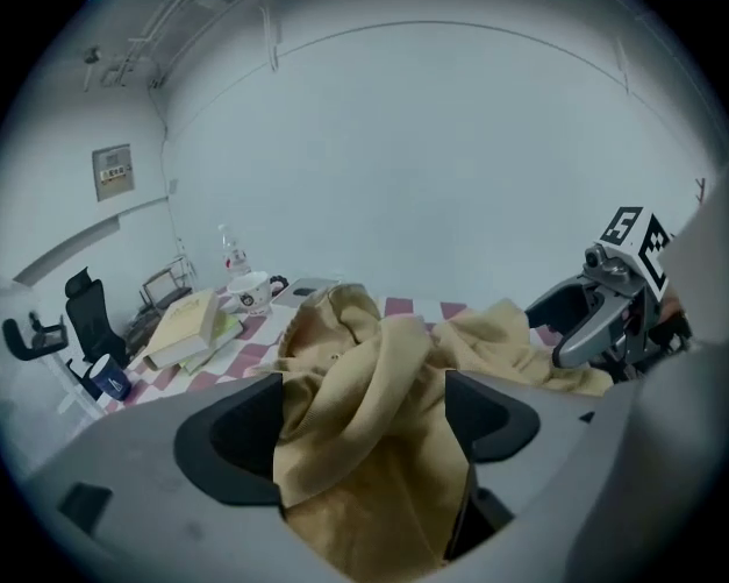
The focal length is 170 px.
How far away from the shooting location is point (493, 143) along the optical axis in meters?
0.349

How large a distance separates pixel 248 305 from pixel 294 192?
39.0 centimetres

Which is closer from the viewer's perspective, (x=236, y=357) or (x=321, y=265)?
(x=236, y=357)

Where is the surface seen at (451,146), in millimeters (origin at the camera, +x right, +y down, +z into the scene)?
(246, -413, 382)

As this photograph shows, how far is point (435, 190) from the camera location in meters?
0.445

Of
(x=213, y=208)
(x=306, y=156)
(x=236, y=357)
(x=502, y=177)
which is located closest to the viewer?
(x=236, y=357)

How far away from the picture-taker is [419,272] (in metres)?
0.557

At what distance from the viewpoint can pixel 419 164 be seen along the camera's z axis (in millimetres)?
424

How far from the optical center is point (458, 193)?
1.427 ft

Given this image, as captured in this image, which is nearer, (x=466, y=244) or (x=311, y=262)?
(x=466, y=244)

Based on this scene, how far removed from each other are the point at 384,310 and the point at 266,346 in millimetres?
267

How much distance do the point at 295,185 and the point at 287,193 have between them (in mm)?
41

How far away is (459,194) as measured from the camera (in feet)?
1.427

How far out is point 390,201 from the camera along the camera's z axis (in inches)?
19.03

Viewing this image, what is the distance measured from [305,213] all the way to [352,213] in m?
0.164

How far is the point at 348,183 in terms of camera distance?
0.481m

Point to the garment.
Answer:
(373, 388)

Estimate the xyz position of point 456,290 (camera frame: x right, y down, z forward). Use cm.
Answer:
(31.1, -0.3, 55.7)
